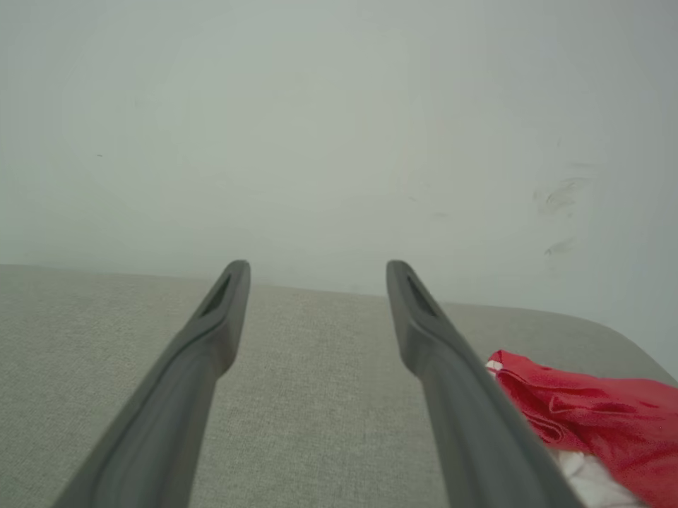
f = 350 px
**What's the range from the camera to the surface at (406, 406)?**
I'd estimate 29.6 centimeters.

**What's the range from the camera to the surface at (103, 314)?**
I'd estimate 39.6 centimeters.

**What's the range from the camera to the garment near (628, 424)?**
I'd estimate 21.9 centimeters.

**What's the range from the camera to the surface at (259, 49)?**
I'd estimate 55.0 centimeters.

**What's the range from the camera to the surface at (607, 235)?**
I'd estimate 60.0 centimeters.

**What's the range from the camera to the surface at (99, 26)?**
I'd estimate 55.5 centimeters.

